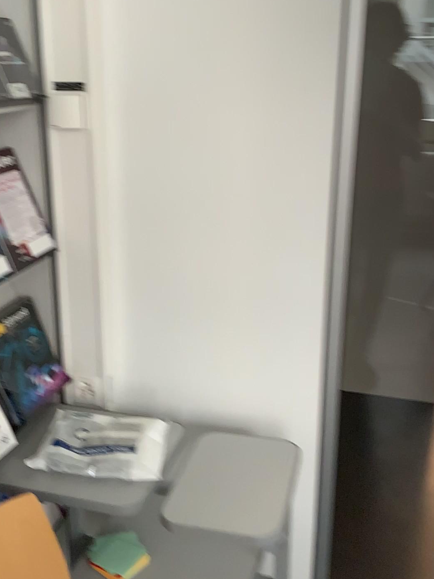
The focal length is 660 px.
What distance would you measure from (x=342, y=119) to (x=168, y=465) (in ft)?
2.85

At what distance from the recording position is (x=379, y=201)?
3053 millimetres

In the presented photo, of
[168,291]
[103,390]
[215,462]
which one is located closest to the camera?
[215,462]

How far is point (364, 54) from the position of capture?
191cm

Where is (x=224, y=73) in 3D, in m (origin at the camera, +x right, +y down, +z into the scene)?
(0.02, -0.50, 1.49)

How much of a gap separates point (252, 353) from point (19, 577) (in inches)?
29.5

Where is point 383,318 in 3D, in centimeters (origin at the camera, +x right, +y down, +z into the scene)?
(80, 14, 323)

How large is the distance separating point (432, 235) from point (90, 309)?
1894mm

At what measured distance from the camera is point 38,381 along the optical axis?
5.34 feet

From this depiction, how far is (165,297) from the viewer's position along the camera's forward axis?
1.72 metres

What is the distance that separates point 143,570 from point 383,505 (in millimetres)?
1339

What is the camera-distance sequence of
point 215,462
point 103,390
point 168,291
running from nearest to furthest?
point 215,462
point 168,291
point 103,390

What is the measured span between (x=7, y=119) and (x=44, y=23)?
0.78ft

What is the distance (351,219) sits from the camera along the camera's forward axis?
1.55m

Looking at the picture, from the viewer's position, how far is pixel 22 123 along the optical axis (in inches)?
60.7

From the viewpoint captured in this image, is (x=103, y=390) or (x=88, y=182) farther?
(x=103, y=390)

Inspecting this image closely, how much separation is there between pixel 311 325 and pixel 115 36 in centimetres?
84

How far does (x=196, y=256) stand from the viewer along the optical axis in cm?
166

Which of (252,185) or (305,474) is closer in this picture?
(252,185)

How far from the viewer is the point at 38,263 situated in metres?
1.66

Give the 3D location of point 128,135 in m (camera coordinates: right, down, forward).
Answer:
(-0.22, -0.38, 1.60)

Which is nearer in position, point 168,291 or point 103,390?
point 168,291

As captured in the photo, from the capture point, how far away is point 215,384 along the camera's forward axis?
1761mm
